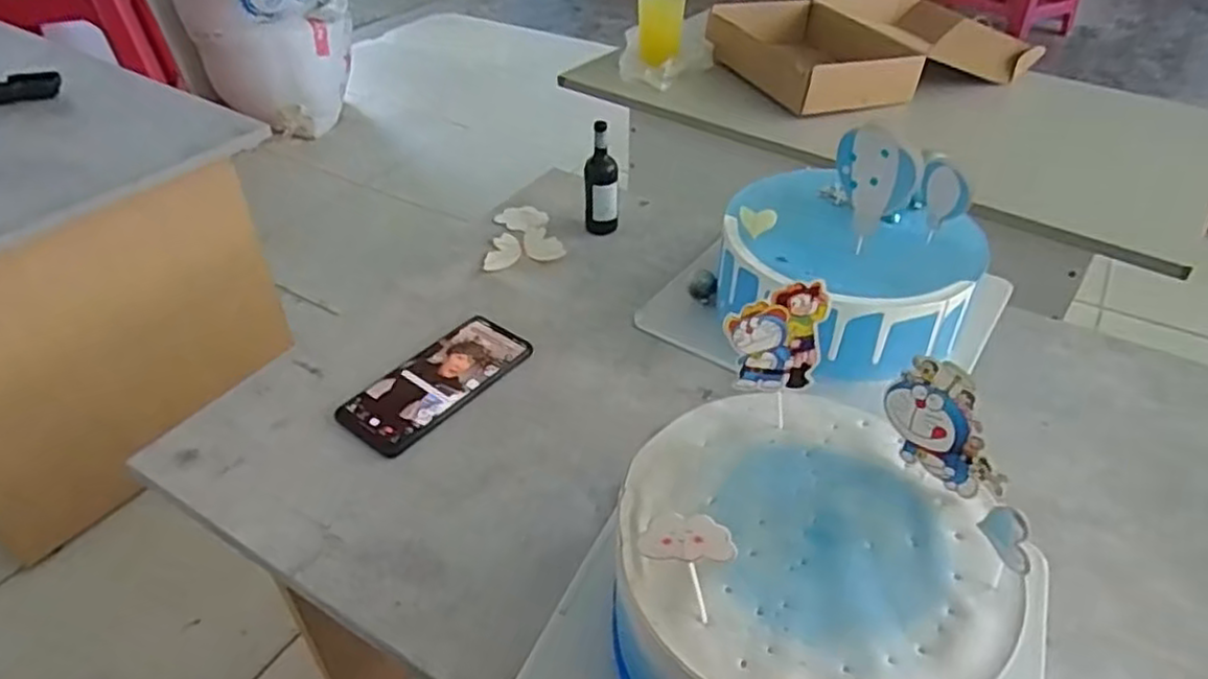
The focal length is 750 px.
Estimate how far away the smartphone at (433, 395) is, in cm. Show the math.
Opposite edges: (359, 438), (505, 329)
Physical size parallel to the image plane ≈ 15.0 cm
Size in pixels = √((505 - 359)² + (438 - 329)²) = 182 px
Depth = focal length × physical size / size in pixels = 750 × 15.0 / 182 = 61.8 cm
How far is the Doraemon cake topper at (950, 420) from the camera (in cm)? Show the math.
Opposite edges: (916, 356), (965, 497)
Physical size parallel to the image plane ≈ 7.6 cm
Size in pixels = √((965 - 916)² + (497 - 356)²) = 149 px
Depth = focal length × physical size / size in pixels = 750 × 7.6 / 149 = 38.3 cm
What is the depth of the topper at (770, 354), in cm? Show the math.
Opposite edges: (781, 287), (780, 428)
Physical size parallel to the image plane ≈ 7.7 cm
Size in pixels = √((781 - 780)² + (428 - 287)²) = 141 px
Depth = focal length × physical size / size in pixels = 750 × 7.7 / 141 = 41.0 cm
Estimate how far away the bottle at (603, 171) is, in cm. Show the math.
Opposite edges: (601, 120), (600, 235)
Physical size parallel to the image plane ≈ 11.8 cm
Size in pixels = √((601 - 600)² + (235 - 120)²) = 115 px
Depth = focal length × physical size / size in pixels = 750 × 11.8 / 115 = 77.0 cm
